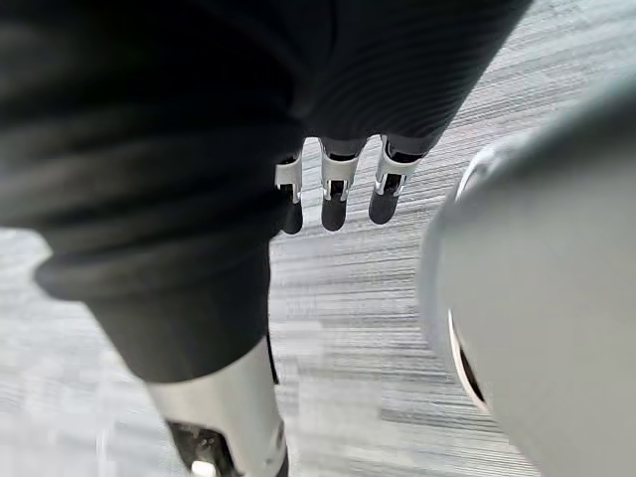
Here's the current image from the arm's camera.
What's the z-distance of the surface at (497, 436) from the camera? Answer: 44.2cm
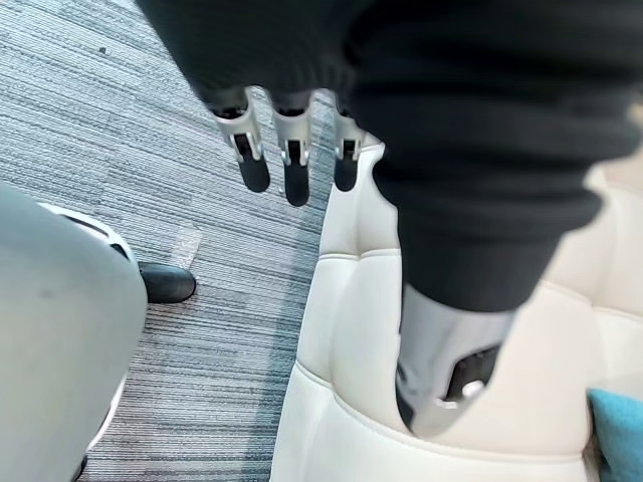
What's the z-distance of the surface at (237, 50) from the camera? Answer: 6.7cm
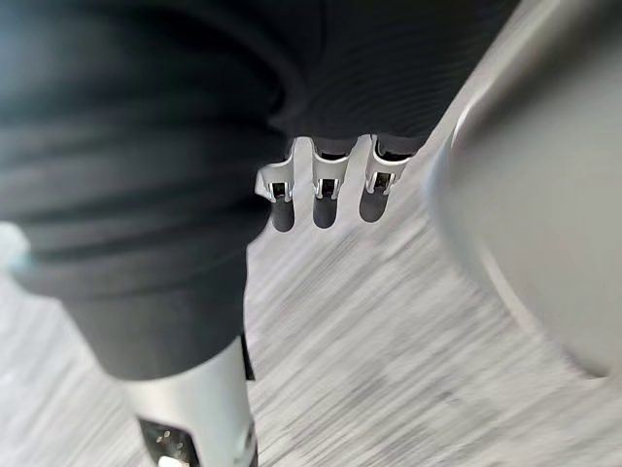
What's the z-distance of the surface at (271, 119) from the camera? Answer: 6.0cm
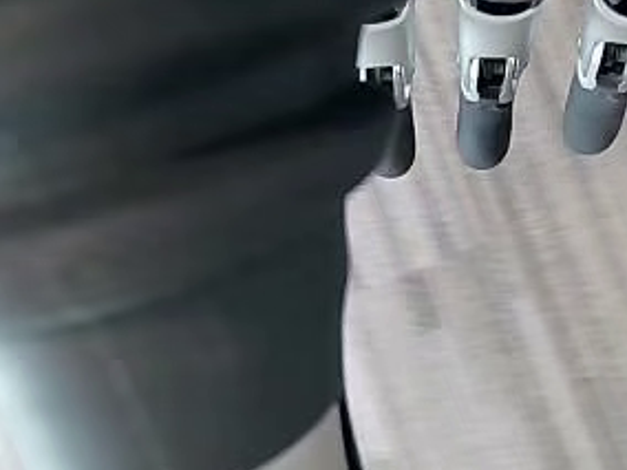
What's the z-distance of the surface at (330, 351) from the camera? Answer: 7.2cm
